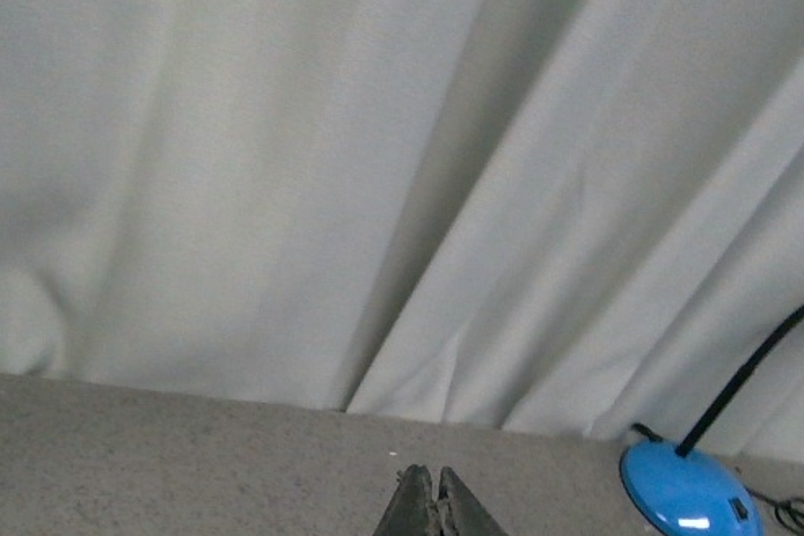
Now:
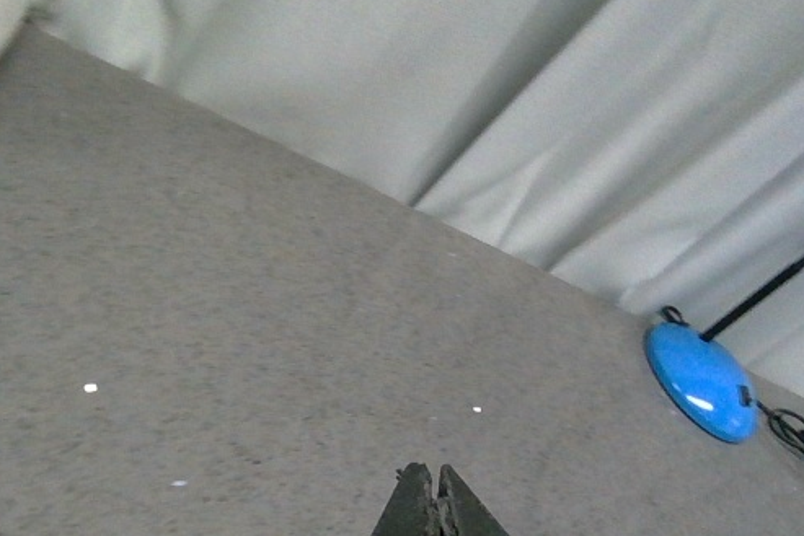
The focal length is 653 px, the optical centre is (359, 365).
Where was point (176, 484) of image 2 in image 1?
out of view
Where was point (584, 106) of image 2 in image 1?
[481, 285]
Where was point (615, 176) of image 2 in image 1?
[537, 330]
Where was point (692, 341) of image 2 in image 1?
[669, 459]
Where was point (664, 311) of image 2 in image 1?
[635, 427]
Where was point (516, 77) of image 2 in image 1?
[403, 282]
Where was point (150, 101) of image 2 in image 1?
[53, 402]
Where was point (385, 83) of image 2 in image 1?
[276, 323]
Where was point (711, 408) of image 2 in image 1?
[707, 525]
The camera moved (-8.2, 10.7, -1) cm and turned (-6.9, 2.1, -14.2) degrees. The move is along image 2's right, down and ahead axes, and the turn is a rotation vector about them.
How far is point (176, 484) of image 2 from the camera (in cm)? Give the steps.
Match in image 1: out of view, so can't triangulate
Depth: about 30.9 cm
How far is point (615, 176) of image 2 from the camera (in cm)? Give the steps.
Match in image 1: (537, 330)
Lens distortion: small
Without the rotation = (537, 330) rotated by (6.9, -2.1, 14.2) degrees = (526, 294)
Shift in y = 294 - 176 = 118 px
Pixels from centre = 294 - 365 = -71 px
Depth = (focal length * move down - pixels from centre * move ahead) / shift = (653 * 10.7 - (-71) * (-1)) / 118 = (6987.1 - 71) / 118 = 6916.1 / 118 = 58.6 cm
